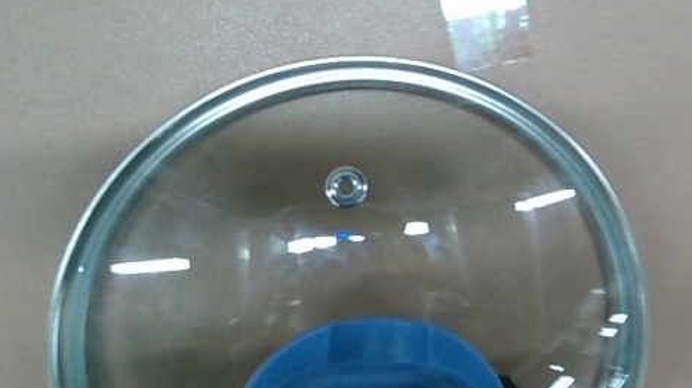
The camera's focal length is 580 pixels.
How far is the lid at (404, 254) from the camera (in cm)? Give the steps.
Physical span ≈ 16.7 cm
Endpoints: (59, 270), (635, 244)
Apparent span = √((635 − 59)² + (270 − 244)²) = 577 px
Distance = focal length × physical span ÷ apparent span = 580 × 16.7 ÷ 577 = 16.8 cm
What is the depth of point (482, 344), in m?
0.179
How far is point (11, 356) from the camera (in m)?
0.164
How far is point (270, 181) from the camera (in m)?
0.166
